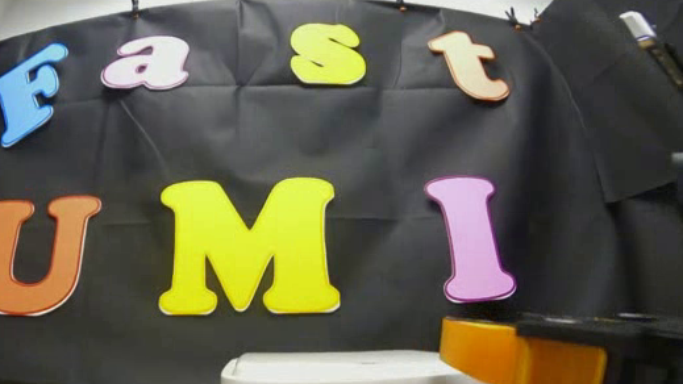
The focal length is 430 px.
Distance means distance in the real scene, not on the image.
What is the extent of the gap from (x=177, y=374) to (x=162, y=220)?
36.3cm

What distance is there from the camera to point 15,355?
583mm

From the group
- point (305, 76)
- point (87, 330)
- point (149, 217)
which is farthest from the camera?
point (305, 76)

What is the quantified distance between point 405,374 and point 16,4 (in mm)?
2037

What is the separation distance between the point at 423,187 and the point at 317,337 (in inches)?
17.02

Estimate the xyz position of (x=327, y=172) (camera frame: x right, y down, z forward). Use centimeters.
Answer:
(-3.0, -4.8, 92.8)

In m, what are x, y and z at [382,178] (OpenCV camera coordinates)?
(0.091, -0.037, 0.938)

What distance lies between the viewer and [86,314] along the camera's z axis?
672 mm

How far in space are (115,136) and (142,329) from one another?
53.3 cm

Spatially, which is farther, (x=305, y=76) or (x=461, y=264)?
(x=305, y=76)

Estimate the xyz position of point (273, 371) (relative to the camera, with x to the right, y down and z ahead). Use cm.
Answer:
(-4.1, 13.2, 24.7)

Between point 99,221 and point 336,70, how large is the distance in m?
0.722

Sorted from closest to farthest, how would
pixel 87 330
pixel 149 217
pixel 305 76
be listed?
pixel 87 330
pixel 149 217
pixel 305 76

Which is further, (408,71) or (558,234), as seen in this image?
(408,71)

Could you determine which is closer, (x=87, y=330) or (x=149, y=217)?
(x=87, y=330)

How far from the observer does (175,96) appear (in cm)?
97.1

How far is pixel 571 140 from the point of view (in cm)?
99.4

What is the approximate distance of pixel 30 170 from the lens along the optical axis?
80.9 centimetres

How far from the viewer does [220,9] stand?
1.116 meters

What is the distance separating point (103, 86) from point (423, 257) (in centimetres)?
91.2

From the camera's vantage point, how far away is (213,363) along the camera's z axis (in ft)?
2.261

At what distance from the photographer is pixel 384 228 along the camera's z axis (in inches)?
34.90

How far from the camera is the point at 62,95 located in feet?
3.009
